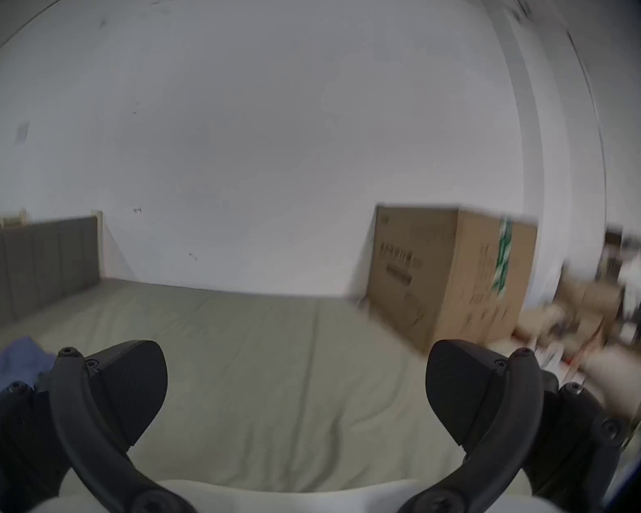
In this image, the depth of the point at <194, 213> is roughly 1.030 m.
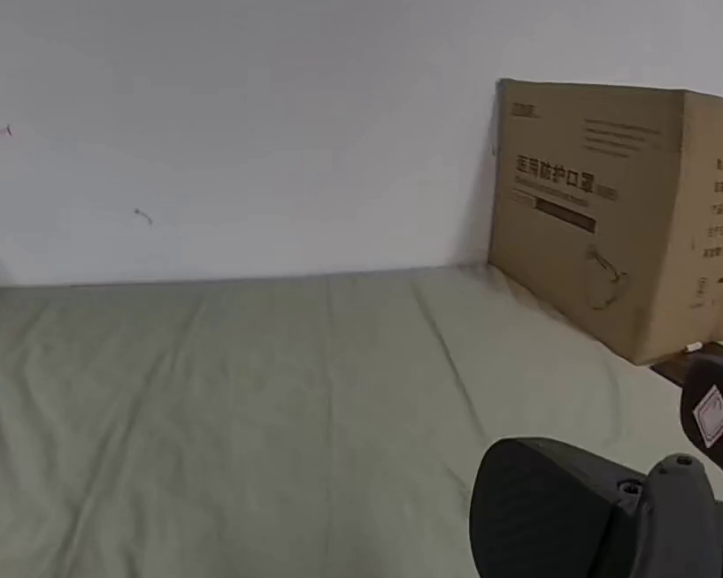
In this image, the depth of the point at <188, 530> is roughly 0.498 m.
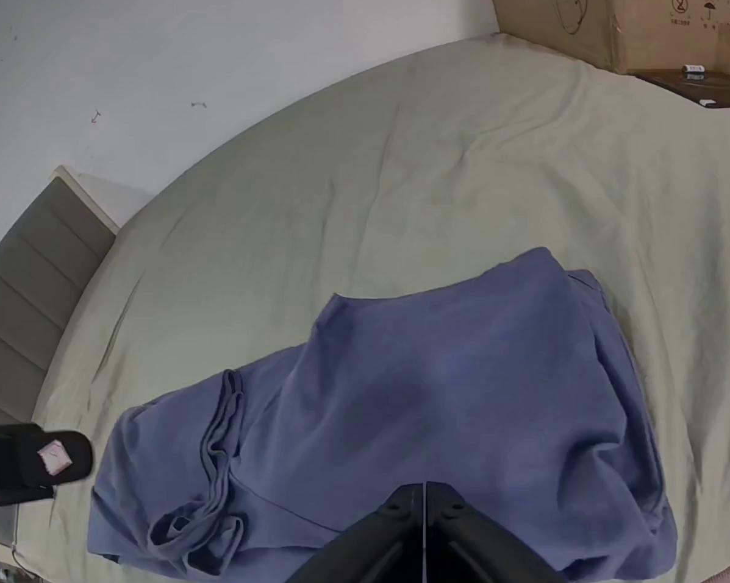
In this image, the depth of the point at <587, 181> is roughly 0.261 m.
